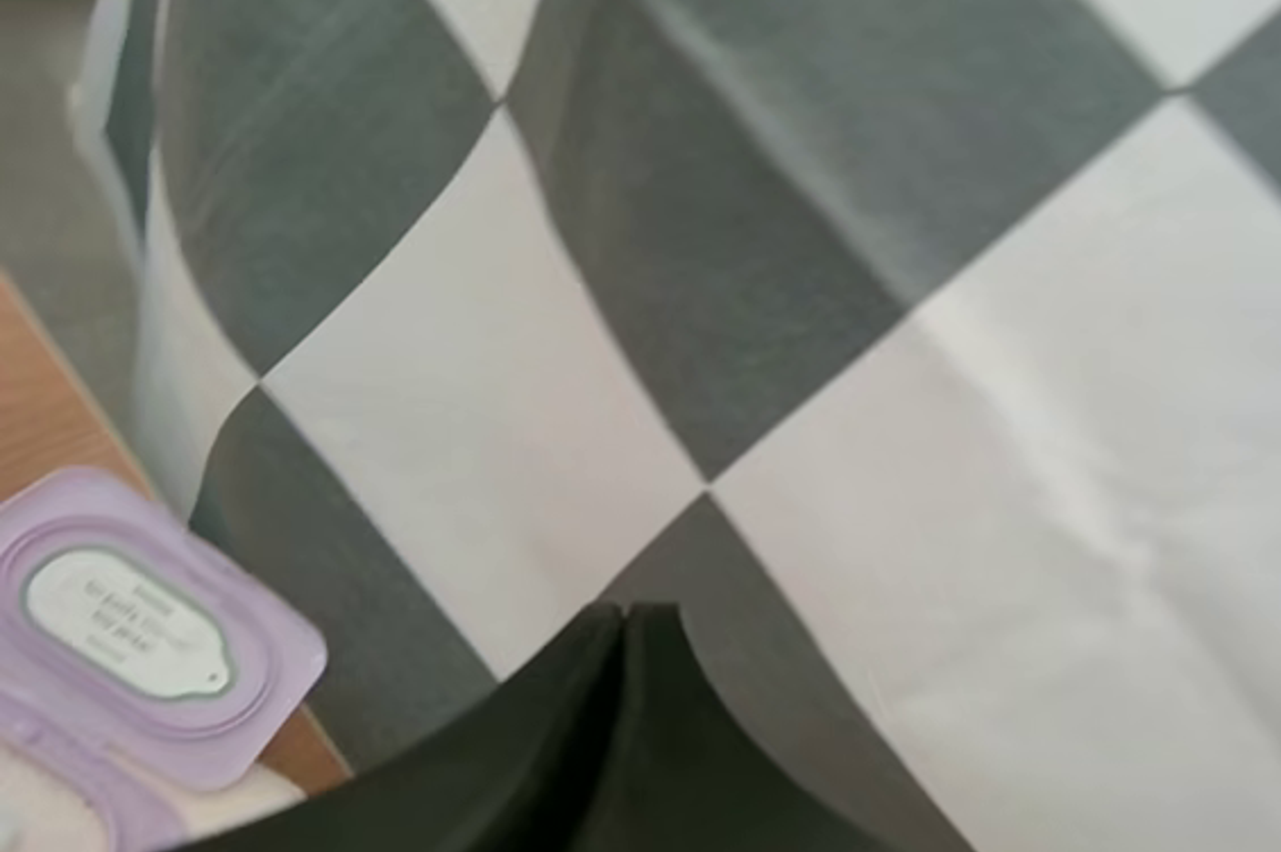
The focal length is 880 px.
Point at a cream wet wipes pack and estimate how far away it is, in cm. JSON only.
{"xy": [168, 653], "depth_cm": 28.4}
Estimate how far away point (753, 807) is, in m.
0.064
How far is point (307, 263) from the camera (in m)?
0.342
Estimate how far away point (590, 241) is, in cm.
27.2
